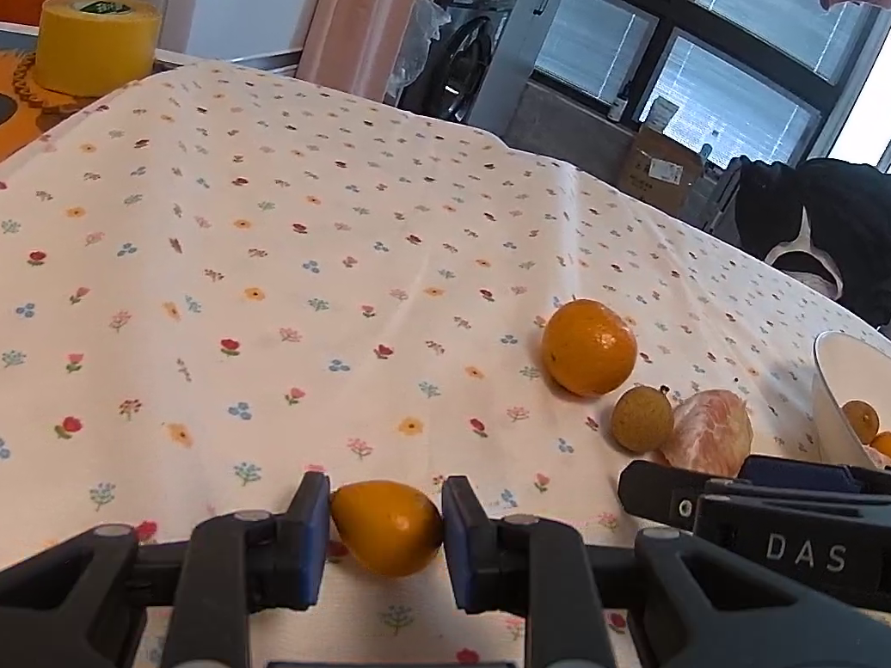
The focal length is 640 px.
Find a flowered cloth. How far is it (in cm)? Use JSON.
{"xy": [224, 280], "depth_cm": 23.2}
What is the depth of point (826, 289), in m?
1.025
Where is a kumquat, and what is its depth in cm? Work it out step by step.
Location: (387, 527)
Edges: (373, 479), (407, 576)
Span in the image = sqrt((407 - 373)^2 + (576 - 479)^2) = 103 px
True span ≈ 2.4 cm
Distance from the camera = focal length * true span / span in the image = 640 * 2.4 / 103 = 14.9 cm
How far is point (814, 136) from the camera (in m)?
2.171
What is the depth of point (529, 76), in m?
2.544
